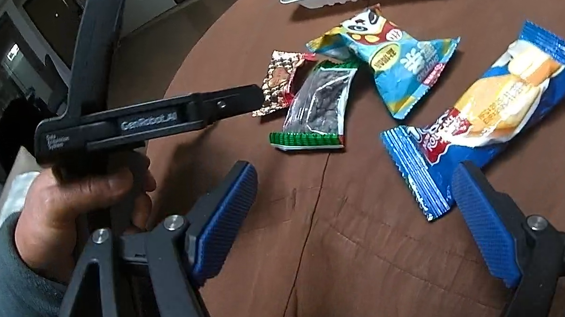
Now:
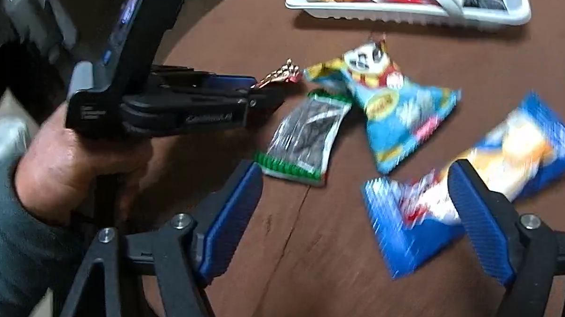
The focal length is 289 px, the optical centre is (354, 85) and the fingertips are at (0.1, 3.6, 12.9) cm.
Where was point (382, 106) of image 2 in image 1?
[386, 59]
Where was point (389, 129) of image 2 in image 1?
[397, 78]
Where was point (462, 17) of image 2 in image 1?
out of view
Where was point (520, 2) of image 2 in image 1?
out of view
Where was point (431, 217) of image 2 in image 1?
[455, 144]
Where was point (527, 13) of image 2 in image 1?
out of view
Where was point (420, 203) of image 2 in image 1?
[441, 136]
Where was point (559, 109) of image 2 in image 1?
[558, 31]
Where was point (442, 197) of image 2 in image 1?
[462, 128]
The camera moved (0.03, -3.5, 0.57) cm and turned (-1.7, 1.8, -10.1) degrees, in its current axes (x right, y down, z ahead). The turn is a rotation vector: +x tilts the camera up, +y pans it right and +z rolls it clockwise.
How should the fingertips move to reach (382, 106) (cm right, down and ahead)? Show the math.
Same point in image 1: (386, 59)
Lens distortion: small
Corrected for the turn = (386, 59) rotated by (1.7, -1.8, 10.1) degrees = (382, 56)
Shift in y = 56 − 106 = -50 px
Pixels from centre = 56 − 85 = -29 px
Depth = (focal length × move down − pixels from centre × move ahead) / shift = (289 × (-3.5) − (-29) × 0.57) / (-50) = (-1011.5 − (-16.53)) / (-50) = -994.97 / (-50) = 19.9 cm
Right of the camera = (x − centre x) × depth / focal length = (382 − 354) × 19.9 / 289 = 1.9 cm
Down from the camera = (y − centre y) × depth / focal length = (106 − 85) × 19.9 / 289 = 1.4 cm
From the fingertips = (right, down, depth) − fingertips = (1.9, 1.4, 19.9) − (0.1, 3.6, 12.9) = (1.8, -2.2, 7.0) cm
Is that point where the fingertips would close? no
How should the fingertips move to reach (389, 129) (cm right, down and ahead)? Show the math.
Same point in image 1: (397, 78)
Lens distortion: small
Corrected for the turn = (397, 78) rotated by (1.7, -1.8, 10.1) degrees = (389, 76)
Shift in y = 76 − 129 = -53 px
Pixels from centre = 76 − 85 = -9 px
Depth = (focal length × move down − pixels from centre × move ahead) / shift = (289 × (-3.5) − (-9) × 0.57) / (-53) = (-1011.5 − (-5.13)) / (-53) = -1006.37 / (-53) = 19.0 cm
Right of the camera ≈ 2.4 cm
Down from the camera ≈ 3.0 cm
From the fingertips = (right, down, depth) − fingertips = (2.4, 3.0, 19.0) − (0.1, 3.6, 12.9) = (2.3, -0.6, 6.1) cm
Is that point where the fingertips would close? no
